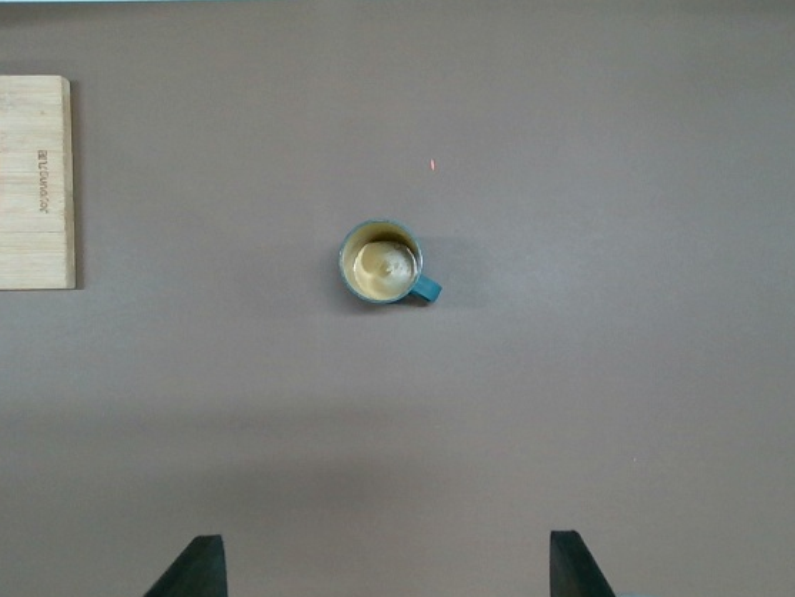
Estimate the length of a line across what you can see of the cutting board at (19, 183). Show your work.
Actual span ≈ 24.0 cm
Endpoints: (19, 76), (19, 289)
Span in the image = 289 - 76 = 213 px
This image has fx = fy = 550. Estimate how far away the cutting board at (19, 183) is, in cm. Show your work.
Distance from the camera = focal length * actual span / span in the image = 550 * 24.0 / 213 = 62.0 cm
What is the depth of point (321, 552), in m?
0.645
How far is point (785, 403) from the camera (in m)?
0.642
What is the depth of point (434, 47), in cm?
63.2
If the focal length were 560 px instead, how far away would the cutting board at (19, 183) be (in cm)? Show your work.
Distance from the camera = focal length * actual span / span in the image = 560 * 24.0 / 213 = 63.1 cm
